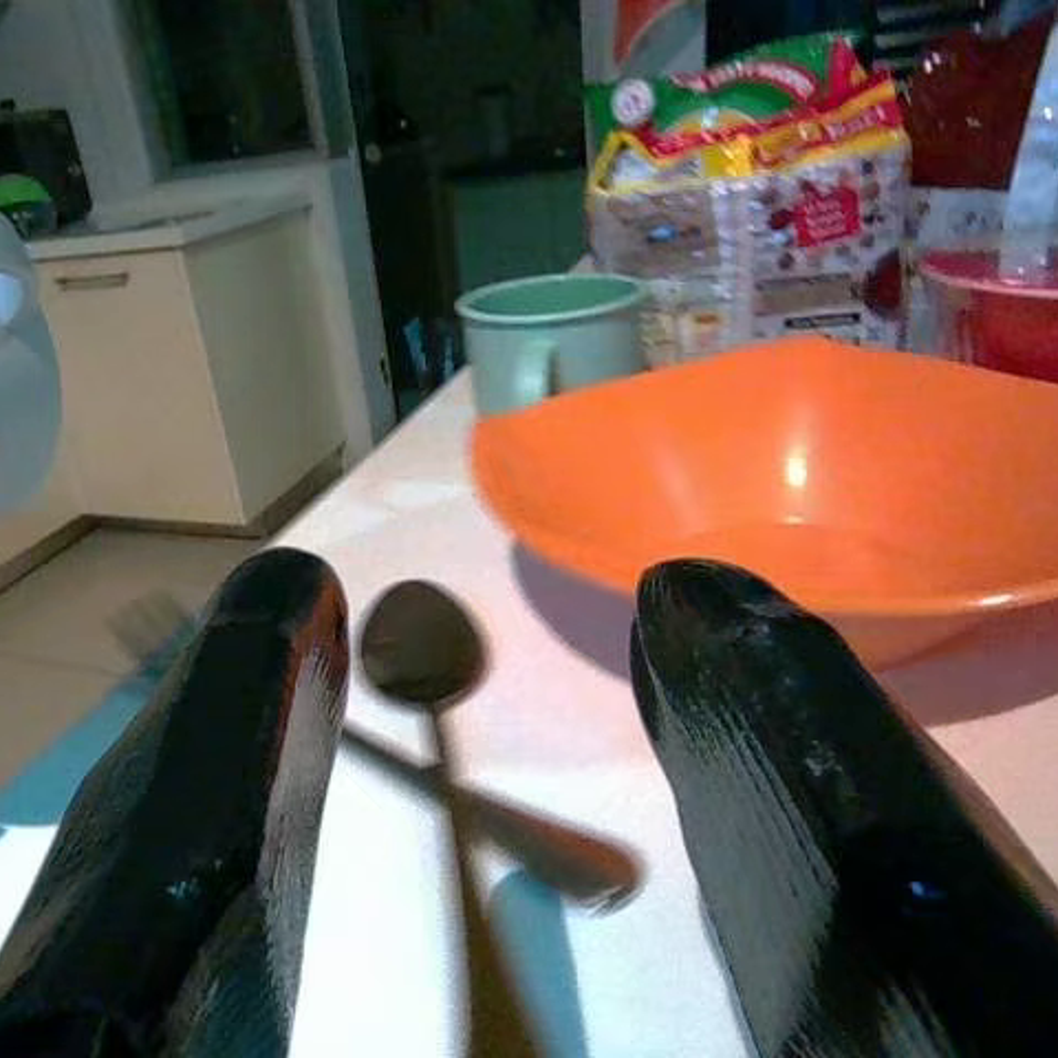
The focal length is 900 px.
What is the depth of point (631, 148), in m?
0.426
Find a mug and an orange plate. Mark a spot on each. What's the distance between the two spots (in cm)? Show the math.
Mug: pixel (543, 336), depth ≈ 35.1 cm
Orange plate: pixel (768, 450), depth ≈ 31.8 cm
Offset in the image plane ≈ 8.9 cm
Depth offset = 35.1 - 31.8 = 3.3 cm
Straight-line distance = √(offset in the image plane² + depth offset²) = √(8.9² + 3.3²) = 9.5 cm
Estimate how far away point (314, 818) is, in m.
0.083
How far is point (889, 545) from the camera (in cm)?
28.5
